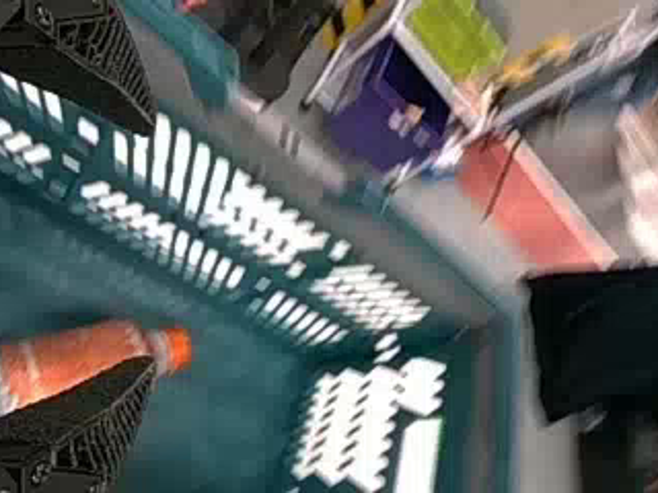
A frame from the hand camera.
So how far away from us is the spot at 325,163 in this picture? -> approximately 259 millimetres
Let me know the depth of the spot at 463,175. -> approximately 2630 millimetres
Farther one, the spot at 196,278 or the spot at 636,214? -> the spot at 636,214
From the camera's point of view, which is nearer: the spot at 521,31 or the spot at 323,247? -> the spot at 323,247
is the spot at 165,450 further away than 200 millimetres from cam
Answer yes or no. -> yes
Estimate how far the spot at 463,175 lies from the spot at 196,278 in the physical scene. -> approximately 2444 millimetres
